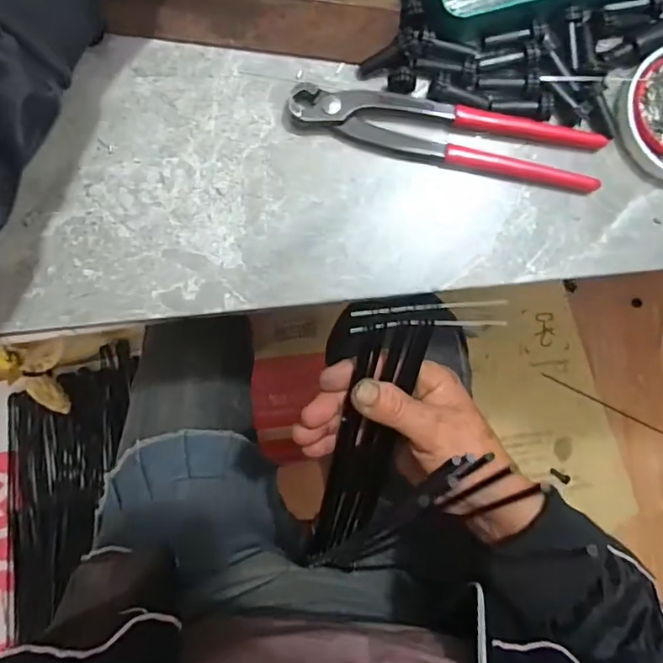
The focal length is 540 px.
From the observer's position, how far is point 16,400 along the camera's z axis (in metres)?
1.126

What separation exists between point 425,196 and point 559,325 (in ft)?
3.034

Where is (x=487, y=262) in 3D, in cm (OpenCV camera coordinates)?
(9.9, -4.5, 33.7)

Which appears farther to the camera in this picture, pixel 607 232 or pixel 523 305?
pixel 523 305

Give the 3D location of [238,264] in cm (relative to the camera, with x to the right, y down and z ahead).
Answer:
(-5.7, -4.3, 33.4)

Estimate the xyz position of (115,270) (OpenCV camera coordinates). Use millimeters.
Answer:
(-132, -39, 331)

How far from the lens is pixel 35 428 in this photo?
3.685 feet

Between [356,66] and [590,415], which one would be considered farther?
[590,415]

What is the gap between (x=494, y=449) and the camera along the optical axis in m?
0.337

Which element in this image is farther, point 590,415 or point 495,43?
point 590,415

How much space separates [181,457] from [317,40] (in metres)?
0.390

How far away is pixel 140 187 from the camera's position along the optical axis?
1.085ft

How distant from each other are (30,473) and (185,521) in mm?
769

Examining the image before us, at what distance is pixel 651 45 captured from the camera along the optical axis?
323 mm

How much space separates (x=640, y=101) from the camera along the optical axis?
32.7 cm

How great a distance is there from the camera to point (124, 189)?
330 millimetres

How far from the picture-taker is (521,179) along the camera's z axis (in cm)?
34.0

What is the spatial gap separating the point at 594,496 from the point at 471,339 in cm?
44.3

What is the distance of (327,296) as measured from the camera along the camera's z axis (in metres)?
0.337

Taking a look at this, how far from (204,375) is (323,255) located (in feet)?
0.867

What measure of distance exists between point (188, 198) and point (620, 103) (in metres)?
0.284
